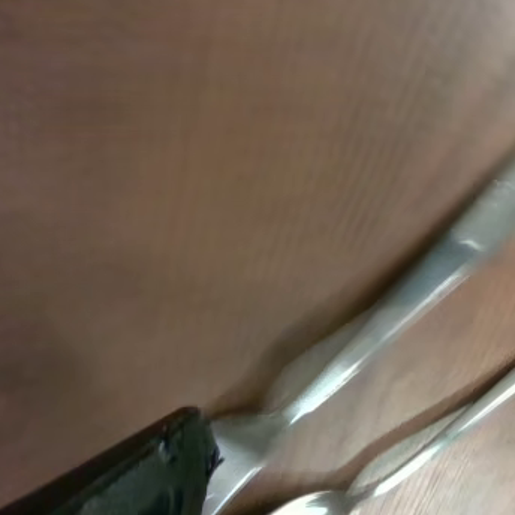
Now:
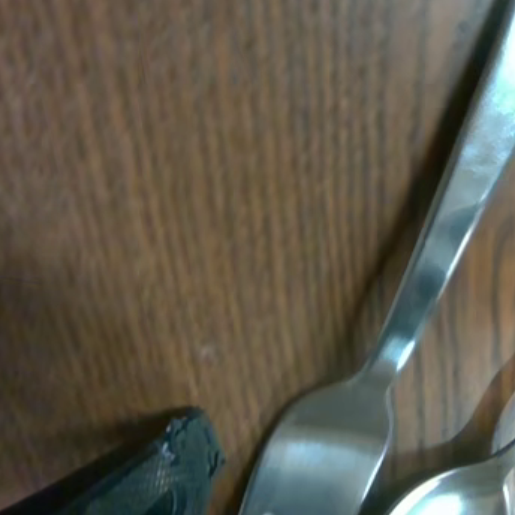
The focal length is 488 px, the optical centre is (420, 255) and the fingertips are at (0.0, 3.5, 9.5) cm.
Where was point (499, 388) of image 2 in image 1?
[370, 449]
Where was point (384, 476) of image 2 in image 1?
[270, 490]
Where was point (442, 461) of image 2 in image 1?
[317, 488]
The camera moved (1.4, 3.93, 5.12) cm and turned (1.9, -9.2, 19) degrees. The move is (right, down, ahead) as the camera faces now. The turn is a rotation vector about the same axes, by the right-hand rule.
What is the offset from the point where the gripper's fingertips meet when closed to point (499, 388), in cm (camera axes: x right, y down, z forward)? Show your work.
Same point in image 1: (370, 449)
Lens distortion: small
With the camera's turn undone = (370, 449) rotated by (-1.9, 9.2, -19) degrees = (517, 462)
Disparity in y = 462 - 388 = 74 px
Pixels from centre = 462 - 255 = 207 px
Depth = (focal length · move down - pixels from centre · move ahead) / disparity = (488 · 3.93 - 207 · 5.12) / 74 = (1917.84 - 1059.84) / 74 = 858 / 74 = 11.6 cm
Right of the camera = (x - centre x) · depth / focal length = (499 - 420) · 11.6 / 488 = 1.9 cm
Down from the camera = (y - centre y) · depth / focal length = (388 - 255) · 11.6 / 488 = 3.2 cm
From the fingertips = (right, down, depth) - fingertips = (1.9, 3.2, 11.6) - (0.0, 3.5, 9.5) = (1.9, -0.3, 2.1) cm
Would the fingertips close on that exact spot? no
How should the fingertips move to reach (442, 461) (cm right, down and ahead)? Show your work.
Same point in image 1: (317, 488)
Lens distortion: small
With the camera's turn undone = (317, 488) rotated by (-1.9, 9.2, -19) degrees = (479, 514)
Disparity in y = 514 - 461 = 53 px
Pixels from centre = 514 - 255 = 259 px
Depth = (focal length · move down - pixels from centre · move ahead) / disparity = (488 · 3.93 - 259 · 5.12) / 53 = (1917.84 - 1326.08) / 53 = 591.76 / 53 = 11.2 cm
Right of the camera = (x - centre x) · depth / focal length = (442 - 420) · 11.2 / 488 = 0.5 cm
Down from the camera = (y - centre y) · depth / focal length = (461 - 255) · 11.2 / 488 = 4.7 cm
From the fingertips = (right, down, depth) - fingertips = (0.5, 4.7, 11.2) - (0.0, 3.5, 9.5) = (0.5, 1.2, 1.7) cm
Would the fingertips close on that exact spot? no
